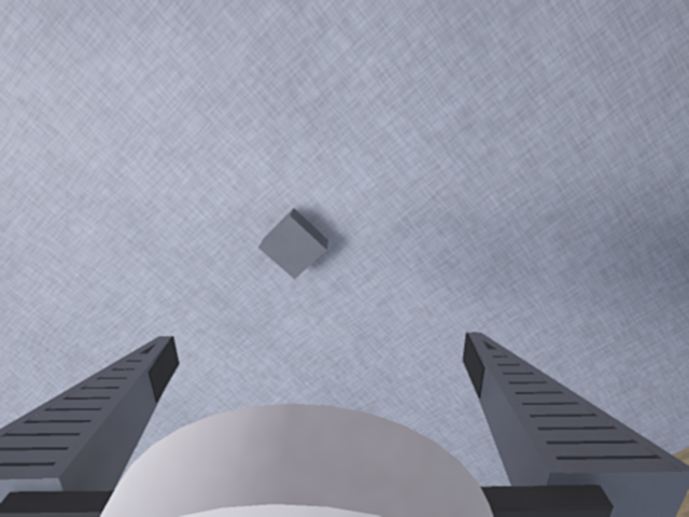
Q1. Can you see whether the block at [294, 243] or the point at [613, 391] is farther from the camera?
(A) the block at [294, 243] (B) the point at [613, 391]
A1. (B) the point at [613, 391]

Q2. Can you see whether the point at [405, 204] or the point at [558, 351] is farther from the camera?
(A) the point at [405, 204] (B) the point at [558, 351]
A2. (B) the point at [558, 351]

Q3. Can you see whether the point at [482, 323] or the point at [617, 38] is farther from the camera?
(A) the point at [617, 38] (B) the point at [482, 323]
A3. (B) the point at [482, 323]

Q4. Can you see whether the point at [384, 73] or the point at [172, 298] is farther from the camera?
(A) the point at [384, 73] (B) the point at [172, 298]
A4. (B) the point at [172, 298]

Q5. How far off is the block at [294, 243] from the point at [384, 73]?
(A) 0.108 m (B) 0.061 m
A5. (A) 0.108 m

